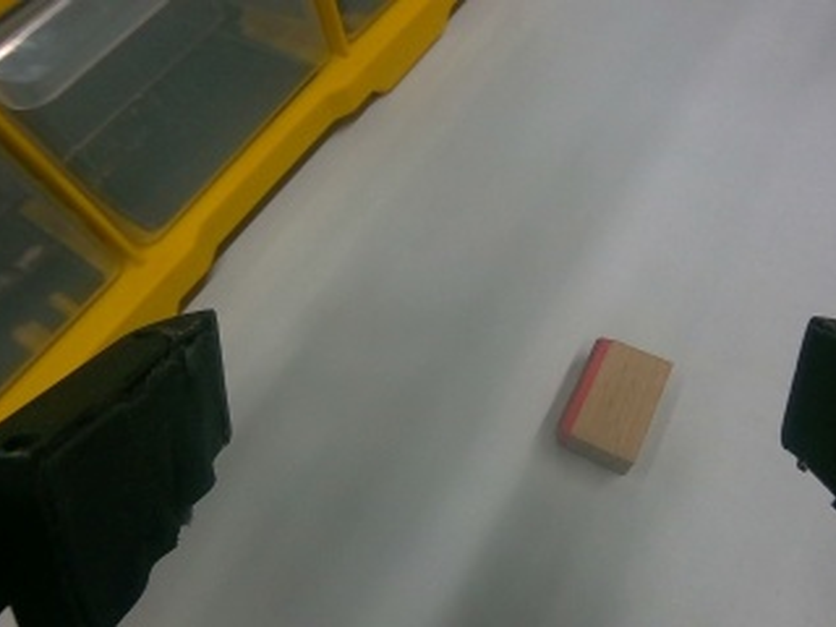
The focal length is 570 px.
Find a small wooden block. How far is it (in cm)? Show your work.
Pixel: (620, 390)
Opposite edges: (591, 458), (636, 347)
Apparent span = sqrt((636 - 591)**2 + (458 - 347)**2) = 120 px
Actual span ~ 3.8 cm
Distance = focal length * actual span / apparent span = 570 * 3.8 / 120 = 18.1 cm
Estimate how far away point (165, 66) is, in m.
0.176
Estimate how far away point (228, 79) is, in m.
0.199
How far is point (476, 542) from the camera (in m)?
0.170
